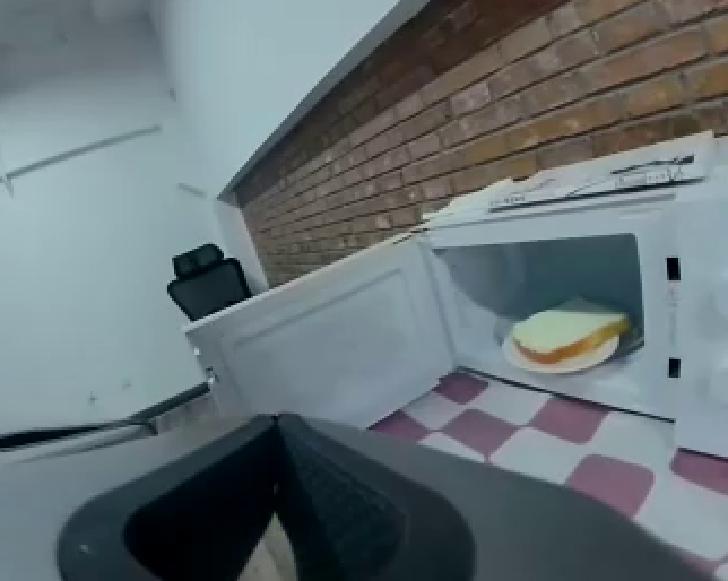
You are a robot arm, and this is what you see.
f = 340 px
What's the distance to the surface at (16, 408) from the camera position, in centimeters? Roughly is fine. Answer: 174
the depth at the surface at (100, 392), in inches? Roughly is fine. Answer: 82
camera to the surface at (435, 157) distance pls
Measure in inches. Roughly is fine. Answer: 34
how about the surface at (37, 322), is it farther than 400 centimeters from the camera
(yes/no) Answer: No
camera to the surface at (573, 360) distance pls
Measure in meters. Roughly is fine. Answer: 0.41
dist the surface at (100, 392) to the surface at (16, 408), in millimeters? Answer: 721
